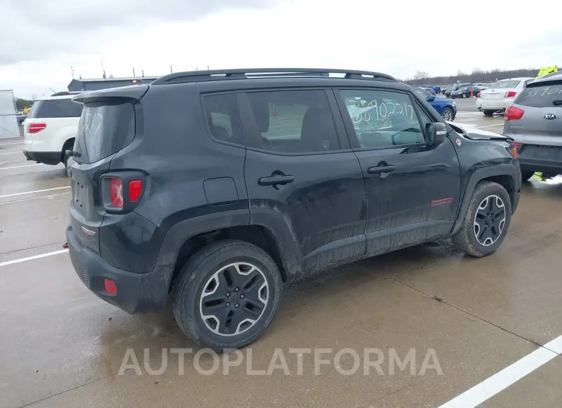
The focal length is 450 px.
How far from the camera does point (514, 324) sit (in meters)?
3.39

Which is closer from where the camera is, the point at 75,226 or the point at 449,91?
the point at 75,226

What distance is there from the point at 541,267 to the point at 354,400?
9.10ft

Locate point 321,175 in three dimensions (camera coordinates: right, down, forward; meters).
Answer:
(0.30, -0.21, 3.41)

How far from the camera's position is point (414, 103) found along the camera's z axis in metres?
4.18

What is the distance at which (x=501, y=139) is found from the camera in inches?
188

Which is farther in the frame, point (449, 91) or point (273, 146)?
point (449, 91)

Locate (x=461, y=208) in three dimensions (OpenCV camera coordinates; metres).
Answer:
(1.75, 0.04, 4.36)

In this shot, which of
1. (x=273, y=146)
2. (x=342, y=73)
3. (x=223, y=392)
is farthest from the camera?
(x=342, y=73)

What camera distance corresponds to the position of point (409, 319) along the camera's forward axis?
3.53 meters

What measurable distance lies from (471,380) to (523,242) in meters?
2.84

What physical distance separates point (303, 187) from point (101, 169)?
1.39 metres

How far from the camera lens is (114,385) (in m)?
2.88

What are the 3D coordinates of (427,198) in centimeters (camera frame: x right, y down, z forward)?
(132, -5, 408)

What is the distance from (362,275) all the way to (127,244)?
2.43 meters

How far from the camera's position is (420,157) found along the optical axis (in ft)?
13.1

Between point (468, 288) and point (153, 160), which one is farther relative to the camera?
point (468, 288)

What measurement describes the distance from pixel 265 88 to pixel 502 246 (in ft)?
10.9

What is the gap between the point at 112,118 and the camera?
297 centimetres

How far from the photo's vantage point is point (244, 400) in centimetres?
270

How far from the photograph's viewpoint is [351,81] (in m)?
3.85

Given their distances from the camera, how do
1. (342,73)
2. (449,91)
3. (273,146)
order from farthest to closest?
(449,91)
(342,73)
(273,146)

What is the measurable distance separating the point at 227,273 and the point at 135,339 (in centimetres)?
96
